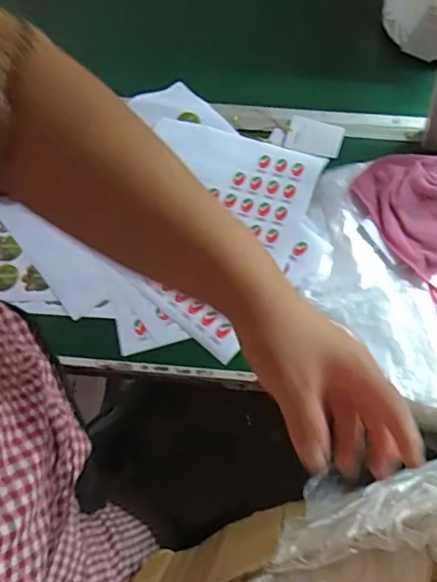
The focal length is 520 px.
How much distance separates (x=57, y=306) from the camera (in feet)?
2.131

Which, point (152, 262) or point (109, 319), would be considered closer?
point (152, 262)

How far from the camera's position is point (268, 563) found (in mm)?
421

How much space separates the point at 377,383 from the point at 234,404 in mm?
940

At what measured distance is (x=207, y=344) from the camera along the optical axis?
0.598 m

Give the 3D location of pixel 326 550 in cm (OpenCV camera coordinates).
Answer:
(9.2, 21.7, 41.2)

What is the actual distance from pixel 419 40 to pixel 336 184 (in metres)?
0.246

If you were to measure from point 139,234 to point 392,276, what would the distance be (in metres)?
0.341

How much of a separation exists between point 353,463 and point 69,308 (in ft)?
1.348

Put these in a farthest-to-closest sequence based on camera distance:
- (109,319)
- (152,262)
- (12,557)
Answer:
(109,319) → (152,262) → (12,557)

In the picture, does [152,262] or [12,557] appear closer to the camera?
[12,557]

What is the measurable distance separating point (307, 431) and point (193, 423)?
952 millimetres

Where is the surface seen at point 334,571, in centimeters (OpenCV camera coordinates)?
(11.5, 27.4, 47.9)

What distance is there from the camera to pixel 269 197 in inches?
25.72

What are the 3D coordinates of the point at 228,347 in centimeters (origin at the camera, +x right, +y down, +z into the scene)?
(1.8, 6.6, 59.1)

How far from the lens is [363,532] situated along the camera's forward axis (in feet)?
1.364

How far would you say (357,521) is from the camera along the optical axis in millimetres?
423

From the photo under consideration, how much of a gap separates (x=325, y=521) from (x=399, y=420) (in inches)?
8.31

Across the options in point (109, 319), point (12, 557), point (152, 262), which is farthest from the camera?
point (109, 319)

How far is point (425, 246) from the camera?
0.578 metres

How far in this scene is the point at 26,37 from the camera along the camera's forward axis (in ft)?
1.104

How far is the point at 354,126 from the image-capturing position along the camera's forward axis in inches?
26.65
